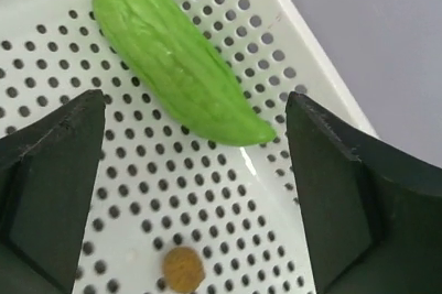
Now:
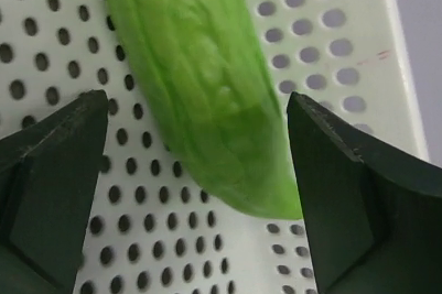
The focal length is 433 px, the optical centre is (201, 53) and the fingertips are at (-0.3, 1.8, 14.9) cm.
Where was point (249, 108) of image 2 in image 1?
[199, 76]
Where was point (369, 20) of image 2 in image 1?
out of view
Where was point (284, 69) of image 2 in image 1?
[233, 45]
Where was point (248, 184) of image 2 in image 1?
[215, 122]
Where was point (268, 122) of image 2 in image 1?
[217, 82]
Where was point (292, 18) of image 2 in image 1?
[223, 11]
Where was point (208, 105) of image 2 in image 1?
[171, 80]
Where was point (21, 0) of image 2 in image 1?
[55, 51]
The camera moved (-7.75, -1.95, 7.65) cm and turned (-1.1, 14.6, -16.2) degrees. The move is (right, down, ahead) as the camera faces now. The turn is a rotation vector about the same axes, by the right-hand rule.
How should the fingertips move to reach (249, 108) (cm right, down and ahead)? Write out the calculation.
Match in image 1: (199, 76)
Lens distortion: small
With the camera's turn undone = (199, 76) rotated by (1.1, -14.6, 16.2) degrees = (82, 51)
Disparity in x = 82 - 249 = -167 px
Pixels from centre = 82 - 201 = -119 px
Depth = (focal length * move right - pixels from centre * move ahead) / disparity = (433 * (-7.75) - (-119) * 7.65) / (-167) = (-3355.75 - (-910.35)) / (-167) = -2445.4 / (-167) = 14.6 cm
Right of the camera = (x - centre x) * depth / focal length = (249 - 201) * 14.6 / 433 = 1.6 cm
Down from the camera = (y - centre y) * depth / focal length = (108 - 53) * 14.6 / 433 = 1.9 cm
From the fingertips = (right, down, depth) - fingertips = (1.6, 1.9, 14.6) - (-0.3, 1.8, 14.9) = (1.9, 0.1, -0.3) cm
Between the fingers? yes
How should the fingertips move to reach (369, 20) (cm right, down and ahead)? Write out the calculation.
Match in image 1: out of view, so can't triangulate
Depth by eye: about 15.2 cm
Right of the camera = (x - centre x) * depth / focal length = (369 - 201) * 15.2 / 433 = 5.9 cm
Down from the camera = (y - centre y) * depth / focal length = (20 - 53) * 15.2 / 433 = -1.2 cm
From the fingertips = (right, down, depth) - fingertips = (5.9, -1.2, 15.2) - (-0.3, 1.8, 14.9) = (6.2, -3.0, 0.3) cm
Between the fingers? no
